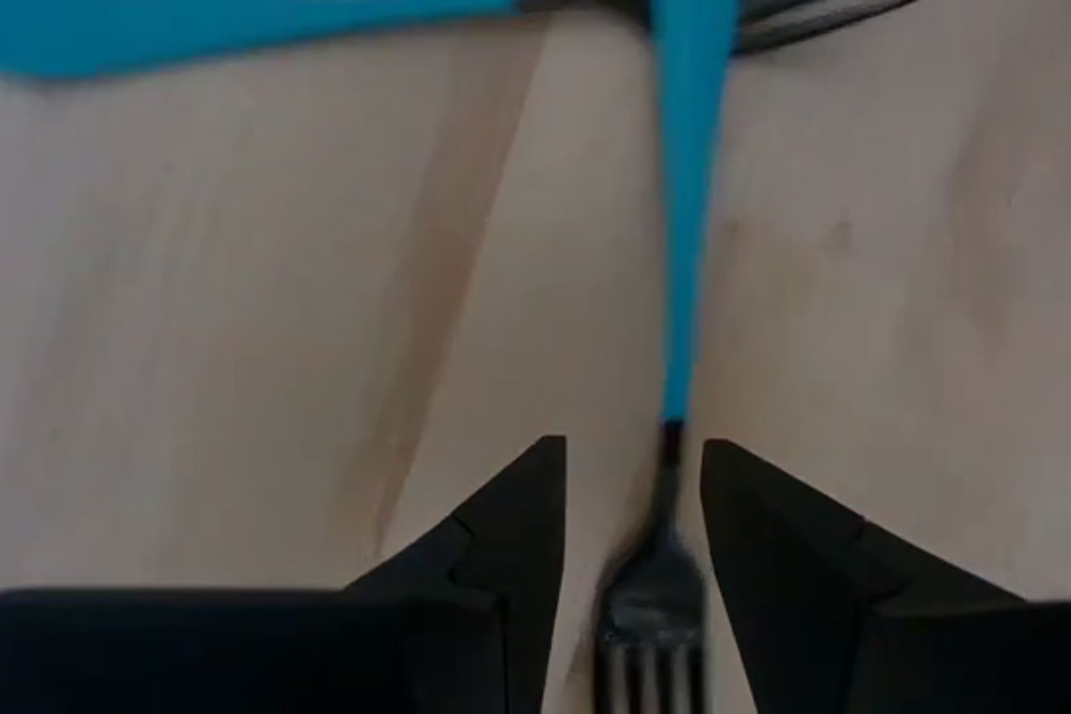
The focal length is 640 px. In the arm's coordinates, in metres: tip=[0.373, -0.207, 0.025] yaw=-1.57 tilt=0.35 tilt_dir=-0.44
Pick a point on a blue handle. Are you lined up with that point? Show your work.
Blue handle: at (48, 38)
Going straight down, the gripper lands at: (616, 450)
Gap right in the picture ≈ -0.104 m
Gap up in the picture ≈ 0.077 m
Picture right, in the arm's axes = (cos(yaw), sin(yaw)) = (cos(-1.57), sin(-1.57)) = (0.001, -1.000)
Picture up, in the arm's axes = (-sin(yaw), cos(yaw)) = (1.000, 0.001)
Move = gap right × picture right + gap up × picture up = -0.104 × (0.001, -1.000) + 0.077 × (1.000, 0.001) = (0.077, 0.104) m
Target = tip + move = (0.373, -0.207) + (0.077, 0.104) = (0.450, -0.103) m
Distance to move = √(0.077² + 0.104²) = 0.129 m
Lined up (within 0.02 m)? 0.129 ≥ 0.02, so no
